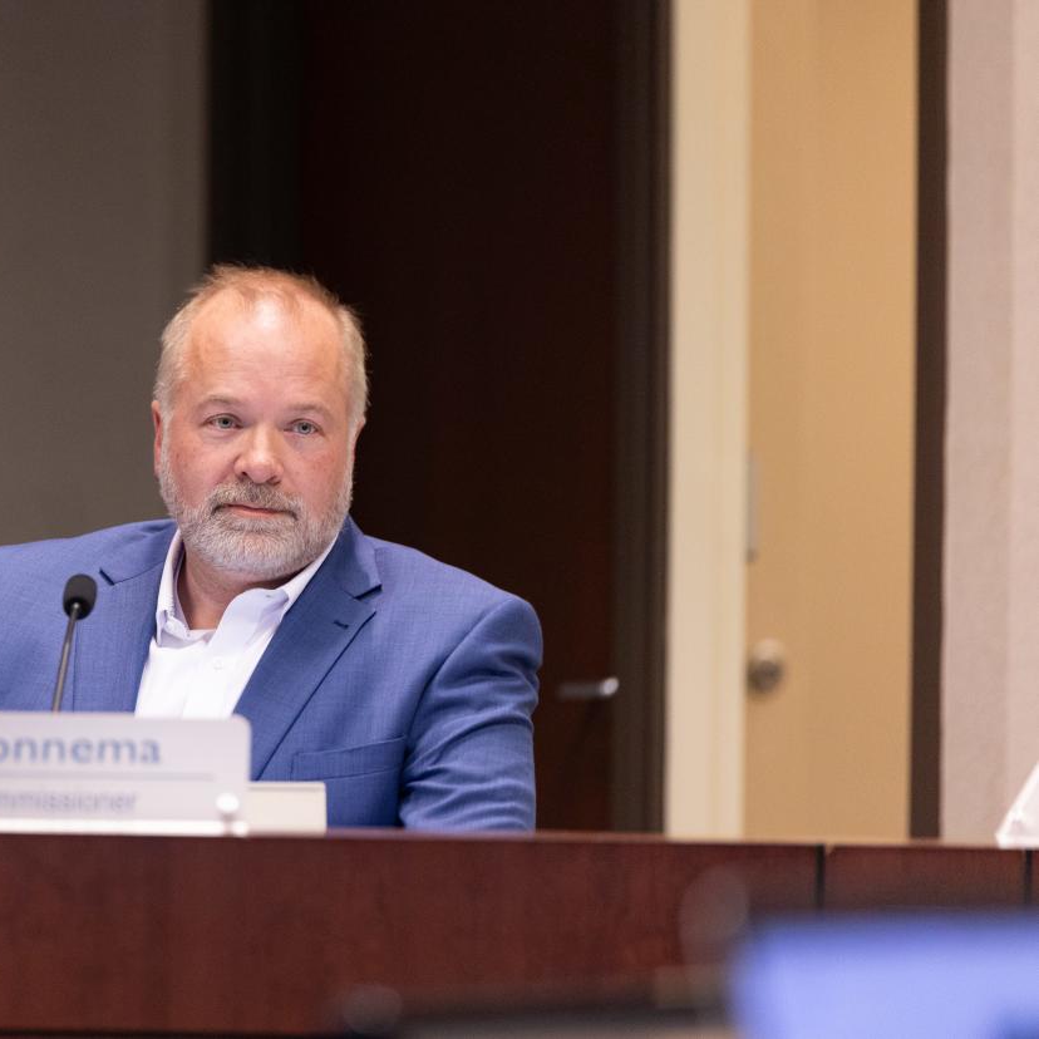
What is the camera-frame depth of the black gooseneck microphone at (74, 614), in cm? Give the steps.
Edges: (93, 577), (50, 710)
Actual size parallel to the image plane ≈ 10.0 cm
Size in pixels = √((93 - 50)² + (710 - 577)²) = 140 px
Focal length ≈ 8720 px
Depth = focal length × actual size / size in pixels = 8720 × 10.0 / 140 = 622.9 cm
